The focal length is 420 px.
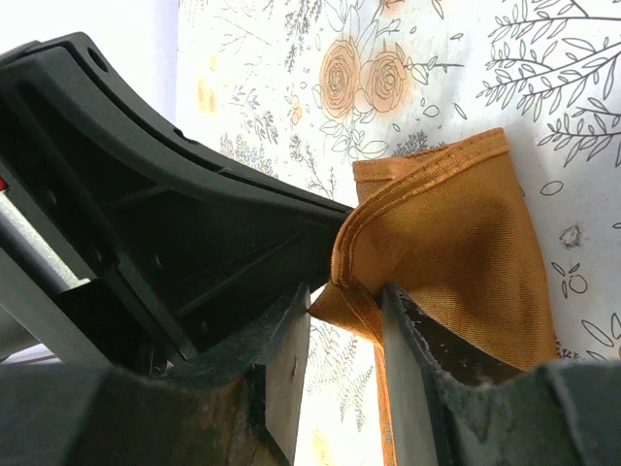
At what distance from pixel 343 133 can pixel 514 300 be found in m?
0.13

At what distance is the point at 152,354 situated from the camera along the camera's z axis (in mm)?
136

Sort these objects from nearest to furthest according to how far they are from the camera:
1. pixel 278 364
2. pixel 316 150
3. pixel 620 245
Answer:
pixel 278 364 → pixel 620 245 → pixel 316 150

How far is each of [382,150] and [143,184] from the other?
0.11 m

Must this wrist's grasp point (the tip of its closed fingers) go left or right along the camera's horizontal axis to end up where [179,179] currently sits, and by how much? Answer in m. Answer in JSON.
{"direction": "left", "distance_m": 0.048}

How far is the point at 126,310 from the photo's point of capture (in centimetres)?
13.0

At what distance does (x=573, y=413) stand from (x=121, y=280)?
11.7 cm

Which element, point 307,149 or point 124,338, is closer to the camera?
point 124,338

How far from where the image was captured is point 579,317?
0.384 ft

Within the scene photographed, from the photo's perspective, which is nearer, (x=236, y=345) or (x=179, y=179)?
(x=236, y=345)

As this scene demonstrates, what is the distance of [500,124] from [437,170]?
3.1 centimetres

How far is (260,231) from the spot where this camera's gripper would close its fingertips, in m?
0.04

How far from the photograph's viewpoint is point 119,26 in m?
0.53

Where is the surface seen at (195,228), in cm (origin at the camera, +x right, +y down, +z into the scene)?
(-3.5, -0.1, 13.3)

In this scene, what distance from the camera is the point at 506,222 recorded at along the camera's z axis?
12.7 cm

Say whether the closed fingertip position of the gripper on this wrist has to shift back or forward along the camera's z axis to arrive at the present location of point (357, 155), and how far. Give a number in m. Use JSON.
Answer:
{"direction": "forward", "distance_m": 0.063}

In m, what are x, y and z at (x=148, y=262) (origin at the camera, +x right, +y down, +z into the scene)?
(-0.047, 0.009, 0.126)

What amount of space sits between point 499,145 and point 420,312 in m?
0.06

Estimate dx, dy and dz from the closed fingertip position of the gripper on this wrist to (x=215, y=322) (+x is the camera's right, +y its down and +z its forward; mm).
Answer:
(-45, 11, 0)

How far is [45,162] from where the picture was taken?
0.338 feet

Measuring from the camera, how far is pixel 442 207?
0.420ft

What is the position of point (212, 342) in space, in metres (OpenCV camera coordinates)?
(-0.033, 0.037, 0.147)

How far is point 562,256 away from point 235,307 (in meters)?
0.11

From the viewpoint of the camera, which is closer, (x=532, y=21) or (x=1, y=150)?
(x=1, y=150)

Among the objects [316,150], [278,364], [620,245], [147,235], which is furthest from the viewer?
[316,150]

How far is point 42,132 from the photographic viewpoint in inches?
3.91

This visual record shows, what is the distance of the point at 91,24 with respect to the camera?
0.52 metres
